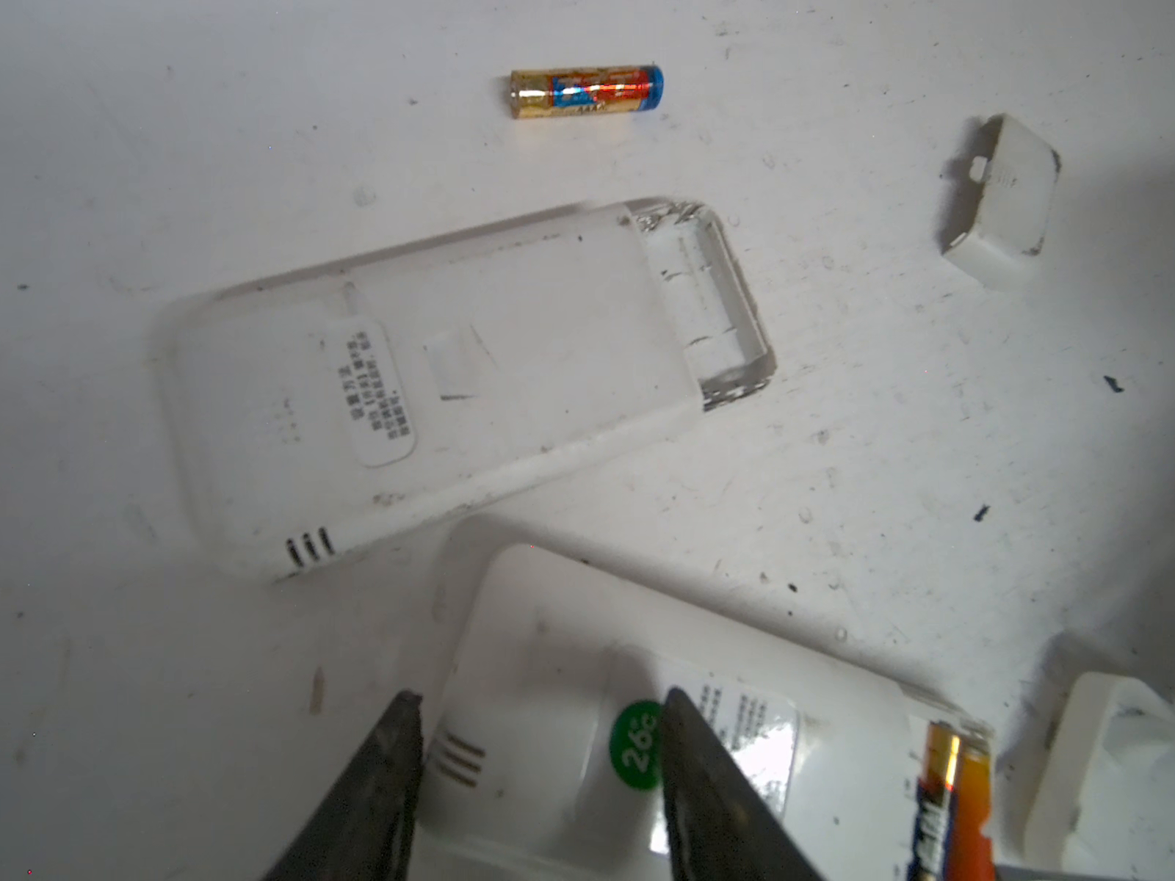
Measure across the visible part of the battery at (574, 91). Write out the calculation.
Real size ≈ 4.3 cm
Edge pixels: (509, 94), (662, 89)
Apparent size = √((662 - 509)² + (94 - 89)²) = 153 px
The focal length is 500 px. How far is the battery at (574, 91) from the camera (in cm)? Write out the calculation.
Depth = focal length · real size / apparent size = 500 · 4.3 / 153 = 14.1 cm
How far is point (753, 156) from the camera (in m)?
0.148
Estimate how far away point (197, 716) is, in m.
0.097
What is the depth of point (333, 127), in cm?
12.5
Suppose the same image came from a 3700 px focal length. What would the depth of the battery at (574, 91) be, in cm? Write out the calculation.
Depth = focal length · real size / apparent size = 3700 · 4.3 / 153 = 104.0 cm
